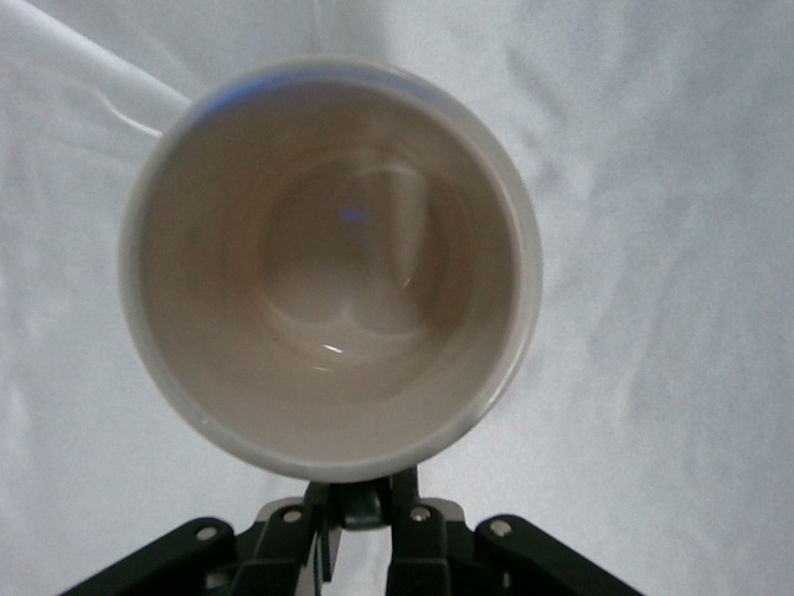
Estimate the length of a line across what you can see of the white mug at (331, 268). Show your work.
Real span: about 10.7 cm
Edge pixels: (229, 85), (434, 453)
Apparent span = sqrt((434 - 229)^2 + (453 - 85)^2) = 421 px
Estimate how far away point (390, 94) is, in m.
0.128
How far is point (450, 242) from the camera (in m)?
0.189
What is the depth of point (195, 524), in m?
0.110
